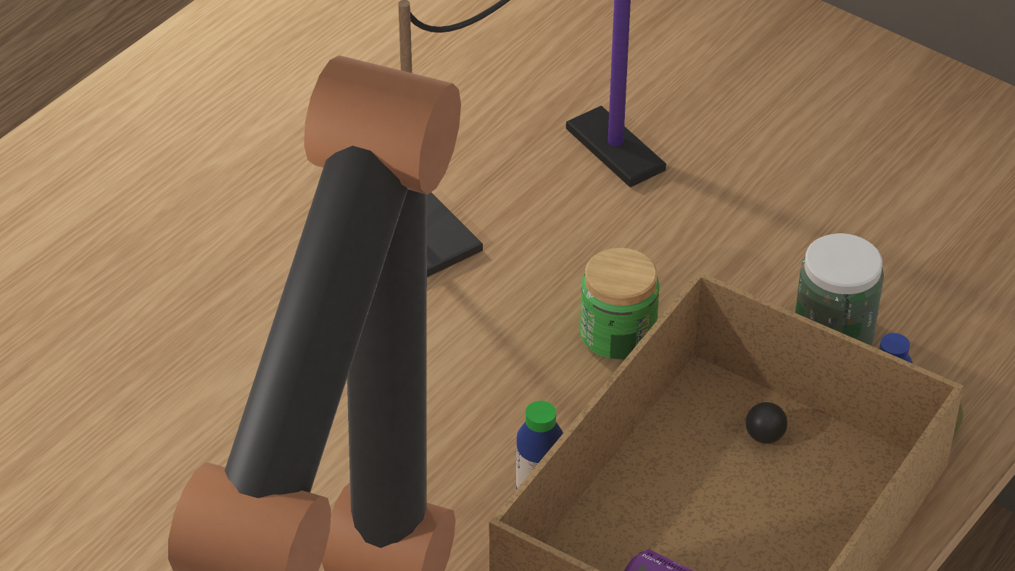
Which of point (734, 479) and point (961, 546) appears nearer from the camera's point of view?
point (734, 479)

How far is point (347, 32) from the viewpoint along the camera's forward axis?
2.93 metres

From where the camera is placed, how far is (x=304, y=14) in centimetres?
295.9

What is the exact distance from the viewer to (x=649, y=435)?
2457mm

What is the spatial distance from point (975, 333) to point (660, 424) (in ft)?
1.22

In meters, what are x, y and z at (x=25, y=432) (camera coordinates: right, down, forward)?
(-0.500, 0.152, 2.462)

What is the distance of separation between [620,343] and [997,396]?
1.314ft

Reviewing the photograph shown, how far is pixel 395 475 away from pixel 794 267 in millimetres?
746

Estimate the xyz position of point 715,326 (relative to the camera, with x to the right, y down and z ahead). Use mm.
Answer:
(218, 43, 2491)

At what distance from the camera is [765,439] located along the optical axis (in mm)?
2429

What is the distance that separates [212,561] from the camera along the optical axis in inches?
69.57

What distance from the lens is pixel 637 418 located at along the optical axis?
2.46 m

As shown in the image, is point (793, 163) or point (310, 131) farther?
point (793, 163)

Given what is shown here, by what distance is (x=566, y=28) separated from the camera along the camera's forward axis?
2941 mm

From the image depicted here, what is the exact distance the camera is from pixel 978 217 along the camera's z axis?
2.70m

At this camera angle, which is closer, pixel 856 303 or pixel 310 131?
pixel 310 131

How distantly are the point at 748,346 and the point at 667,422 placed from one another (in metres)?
0.12
